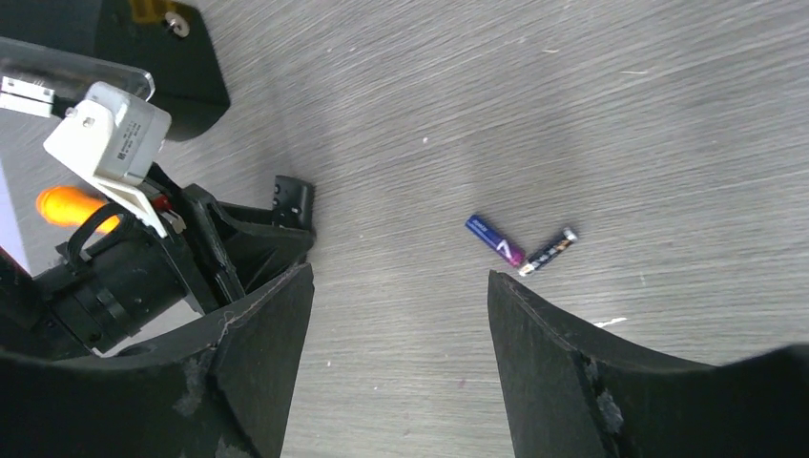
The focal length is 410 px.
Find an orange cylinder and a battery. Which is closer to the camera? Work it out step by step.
Orange cylinder: at (66, 205), depth: about 48.2 cm
Battery: at (509, 252), depth: about 26.3 cm
Comparison: 26.3 < 48.2
Answer: battery
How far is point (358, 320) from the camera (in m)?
0.341
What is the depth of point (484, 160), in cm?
27.1
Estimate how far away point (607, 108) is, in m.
0.232
